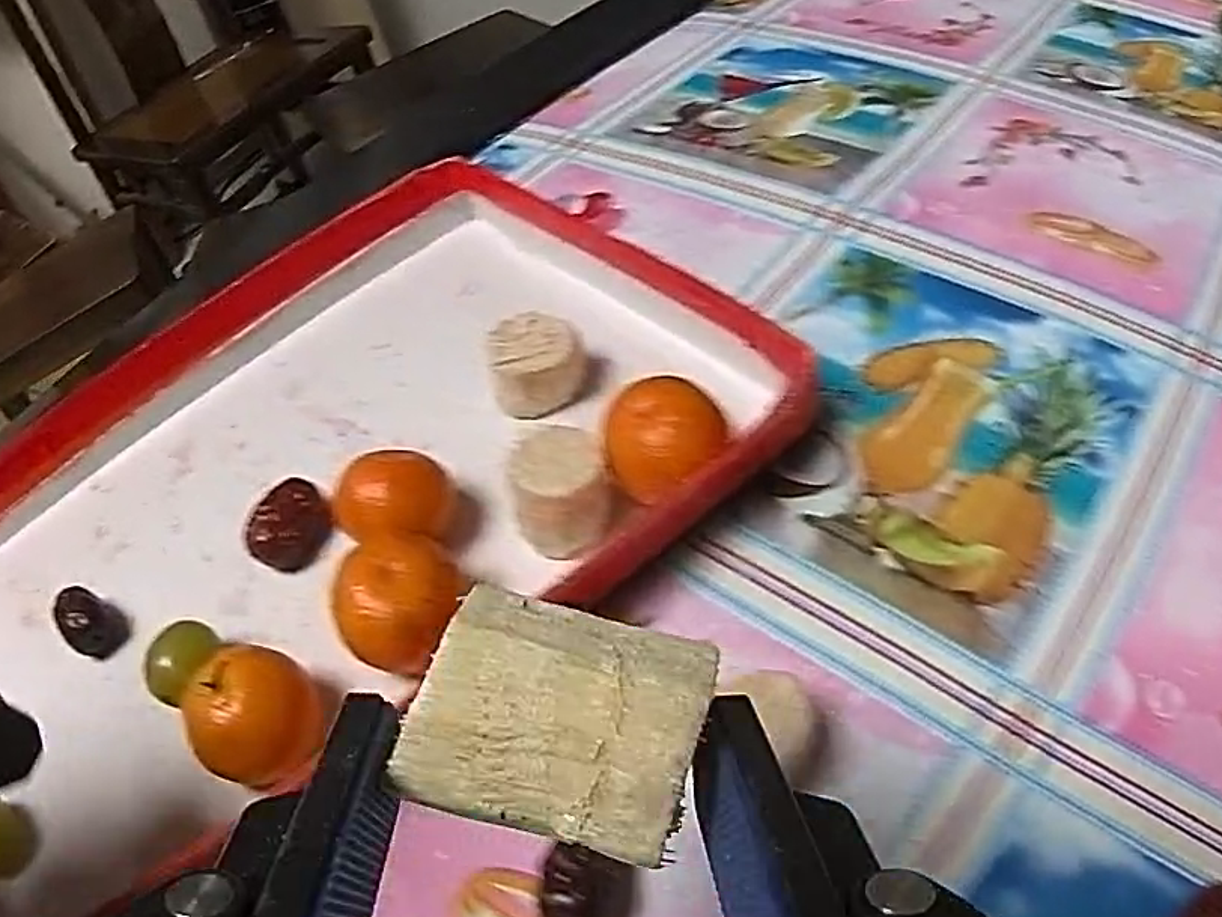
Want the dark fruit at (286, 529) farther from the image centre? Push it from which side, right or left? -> Right
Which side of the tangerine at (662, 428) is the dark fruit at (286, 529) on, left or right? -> Left
